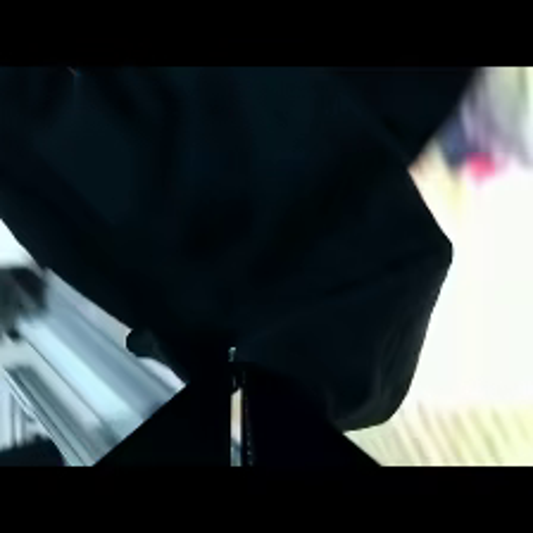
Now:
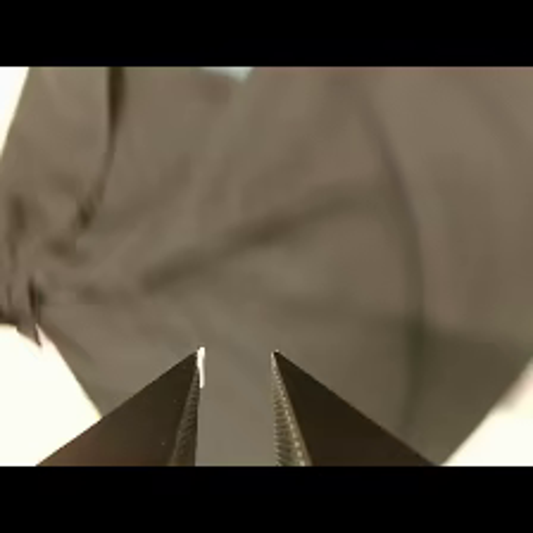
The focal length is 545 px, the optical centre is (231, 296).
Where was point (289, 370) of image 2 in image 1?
on the gripper
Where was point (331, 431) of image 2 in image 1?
on the gripper
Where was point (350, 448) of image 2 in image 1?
on the gripper
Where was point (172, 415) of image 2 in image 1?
on the gripper
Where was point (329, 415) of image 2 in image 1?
on the gripper
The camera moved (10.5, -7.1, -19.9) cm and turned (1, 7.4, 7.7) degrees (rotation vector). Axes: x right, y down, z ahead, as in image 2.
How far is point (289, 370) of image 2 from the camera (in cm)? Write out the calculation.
Match in image 1: it moves with the camera, so can't triangulate
Depth ≈ 18.0 cm
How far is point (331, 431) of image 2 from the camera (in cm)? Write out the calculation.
Match in image 1: it moves with the camera, so can't triangulate
Depth ≈ 13.7 cm
